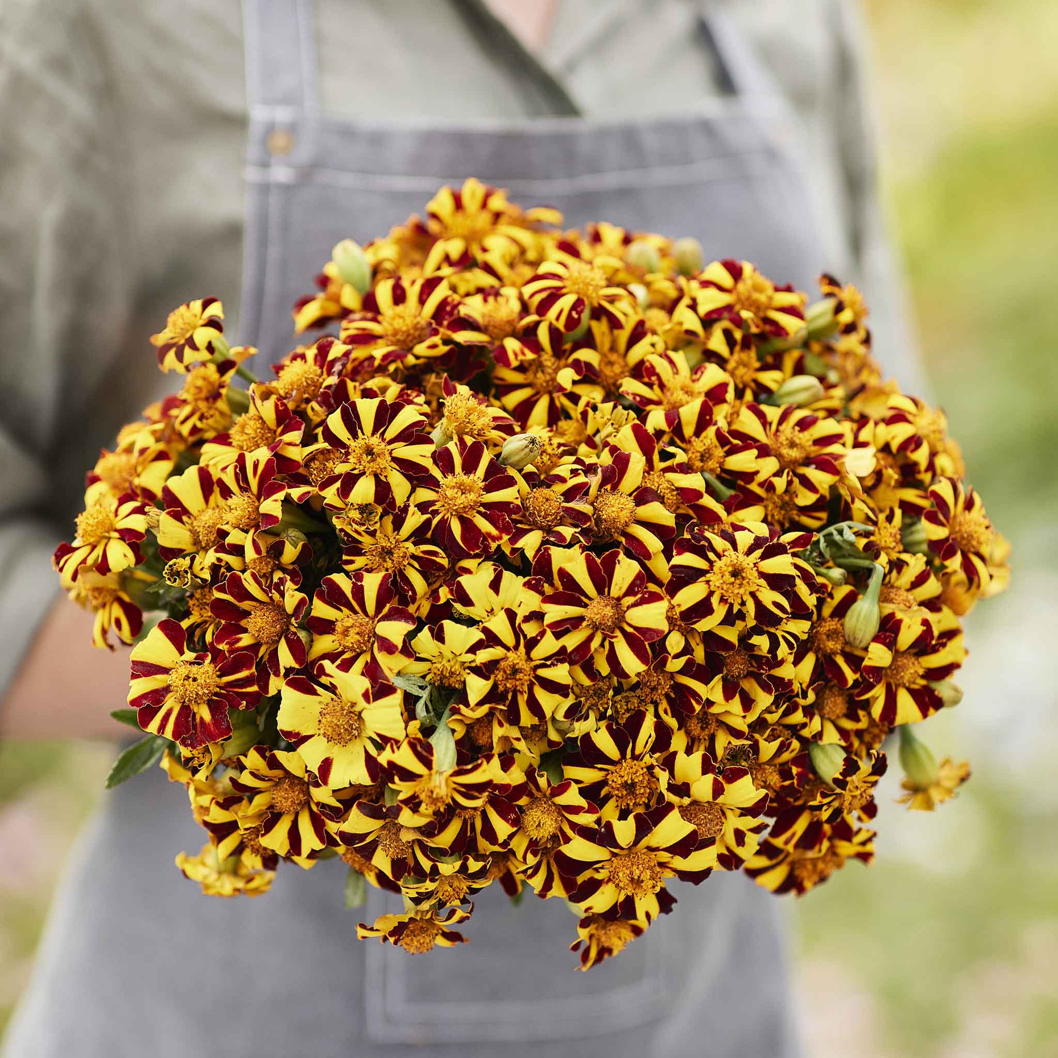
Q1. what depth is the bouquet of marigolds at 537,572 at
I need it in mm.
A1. 496 mm

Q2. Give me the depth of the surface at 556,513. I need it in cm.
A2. 50.5 cm

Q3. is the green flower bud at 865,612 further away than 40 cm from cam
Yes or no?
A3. Yes

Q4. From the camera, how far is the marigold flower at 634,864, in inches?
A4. 19.8 in

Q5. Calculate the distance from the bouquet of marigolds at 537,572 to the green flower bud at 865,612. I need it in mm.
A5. 120 mm

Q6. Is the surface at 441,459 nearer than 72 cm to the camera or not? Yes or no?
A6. Yes

